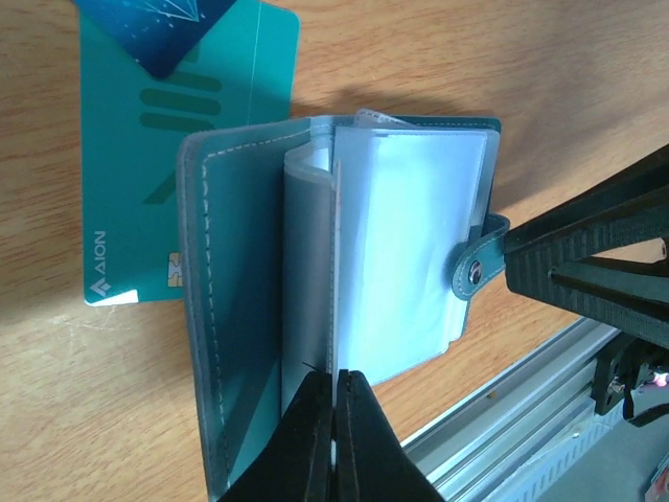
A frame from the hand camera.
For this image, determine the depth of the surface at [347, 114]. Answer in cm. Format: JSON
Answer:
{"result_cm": 13.2}
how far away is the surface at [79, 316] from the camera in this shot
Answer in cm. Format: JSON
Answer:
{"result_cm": 11.1}
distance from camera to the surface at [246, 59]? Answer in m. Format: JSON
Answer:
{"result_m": 0.111}
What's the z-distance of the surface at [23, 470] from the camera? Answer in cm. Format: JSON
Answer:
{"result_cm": 11.6}
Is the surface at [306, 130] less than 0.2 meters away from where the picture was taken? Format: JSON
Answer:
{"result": true}
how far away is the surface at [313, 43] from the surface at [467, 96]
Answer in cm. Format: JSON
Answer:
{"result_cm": 7.0}
